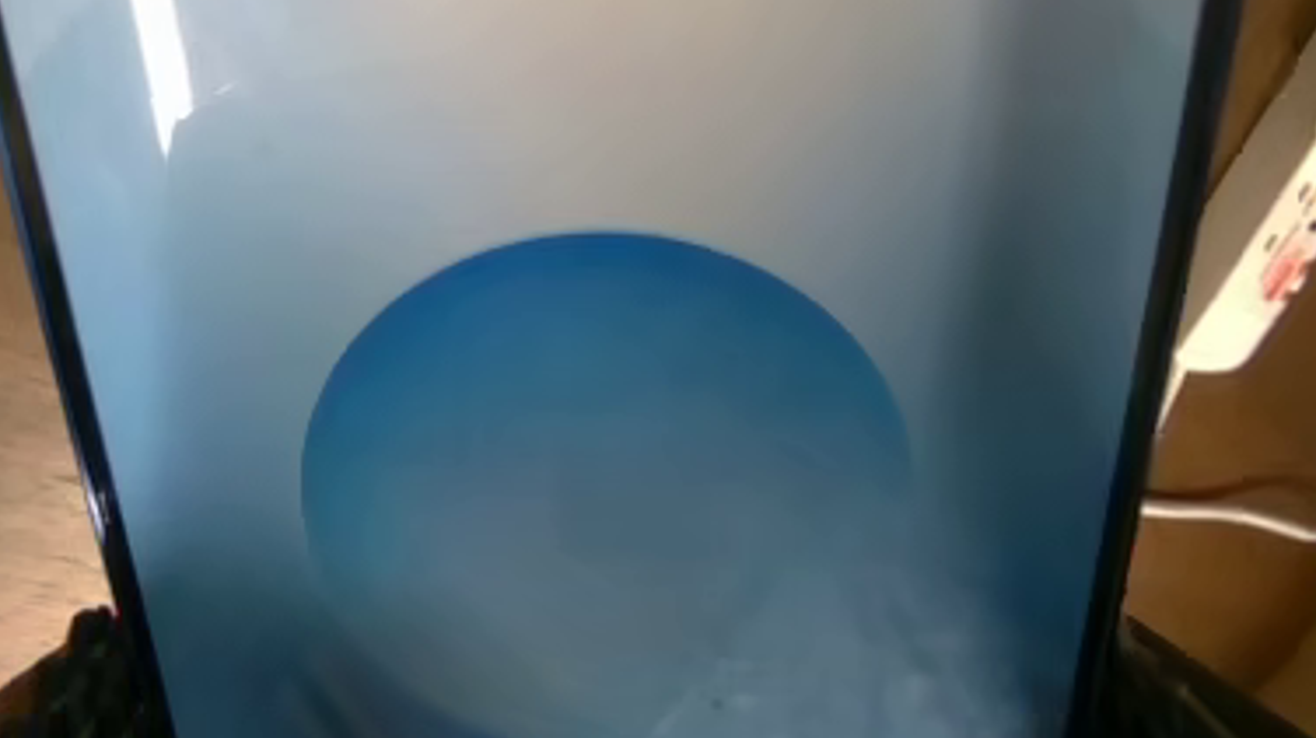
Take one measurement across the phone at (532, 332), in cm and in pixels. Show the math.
Real span ≈ 7.3 cm
Edge pixels: (51, 338), (1171, 326)
Span in pixels = √((1171 − 51)² + (338 − 326)²) = 1120 px
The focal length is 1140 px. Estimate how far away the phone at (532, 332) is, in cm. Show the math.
Depth = focal length × real span / span in pixels = 1140 × 7.3 / 1120 = 7.4 cm
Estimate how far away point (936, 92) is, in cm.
6.8
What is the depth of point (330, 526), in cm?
8.1
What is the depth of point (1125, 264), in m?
0.072
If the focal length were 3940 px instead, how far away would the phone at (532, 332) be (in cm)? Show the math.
Depth = focal length × real span / span in pixels = 3940 × 7.3 / 1120 = 25.7 cm
